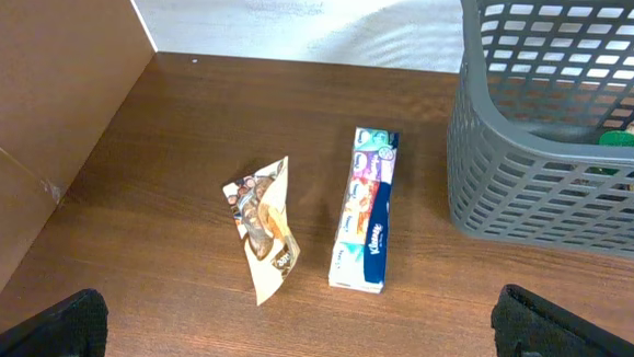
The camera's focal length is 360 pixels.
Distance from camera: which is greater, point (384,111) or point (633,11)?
Point (384,111)
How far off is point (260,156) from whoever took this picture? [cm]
65.8 cm
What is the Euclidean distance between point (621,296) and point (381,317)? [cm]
33.7 cm
